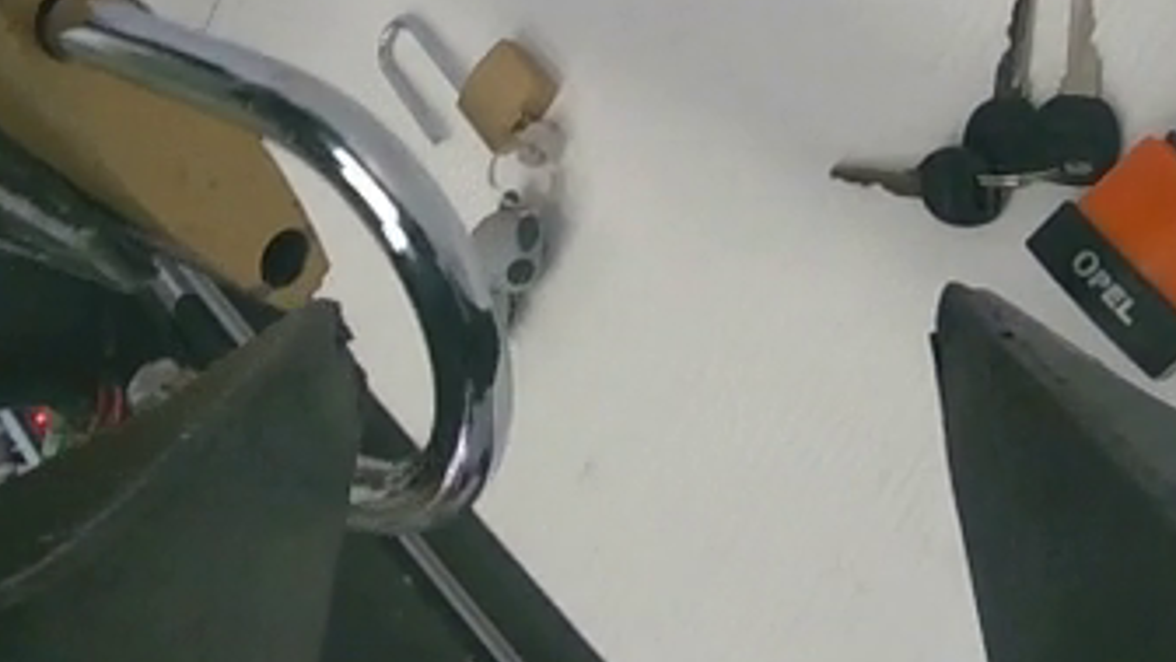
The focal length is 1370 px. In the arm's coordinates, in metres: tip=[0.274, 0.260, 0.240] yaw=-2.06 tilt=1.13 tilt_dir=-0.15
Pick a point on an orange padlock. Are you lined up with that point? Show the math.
Orange padlock: at (1174, 229)
Where the gripper would land if lowered straight down: (645, 318)
Error right in the picture ≈ 0.004 m
Error up in the picture ≈ 0.025 m
Picture right, in the arm's axes = (cos(yaw), sin(yaw)) = (cos(-2.06), sin(-2.06)) = (-0.470, -0.883)
Picture up, in the arm's axes = (-sin(yaw), cos(yaw)) = (0.883, -0.470)
Move = error right * picture right + error up * picture up = 0.004 * (-0.470, -0.883) + 0.025 * (0.883, -0.470) = (0.020, -0.015) m
Target = tip + move = (0.274, 0.260) + (0.020, -0.015) = (0.294, 0.245) m
Distance to move = sqrt(0.020^2 + (-0.015)^2) = 0.025 m
Lined up (within 0.02 m)? 0.025 >= 0.02, so no
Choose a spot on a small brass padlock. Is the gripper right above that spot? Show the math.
Small brass padlock: at (488, 85)
Where the gripper would land if lowered straight down: (645, 318)
Error right in the picture ≈ -0.217 m
Error up in the picture ≈ 0.085 m
Picture right, in the arm's axes = (cos(yaw), sin(yaw)) = (cos(-2.06), sin(-2.06)) = (-0.470, -0.883)
Picture up, in the arm's axes = (-sin(yaw), cos(yaw)) = (0.883, -0.470)
Move = error right * picture right + error up * picture up = -0.217 * (-0.470, -0.883) + 0.085 * (0.883, -0.470) = (0.177, 0.152) m
Target = tip + move = (0.274, 0.260) + (0.177, 0.152) = (0.451, 0.412) m
Distance to move = sqrt(0.177^2 + 0.152^2) = 0.233 m
Lined up (within 0.02 m)? 0.233 >= 0.02, so no
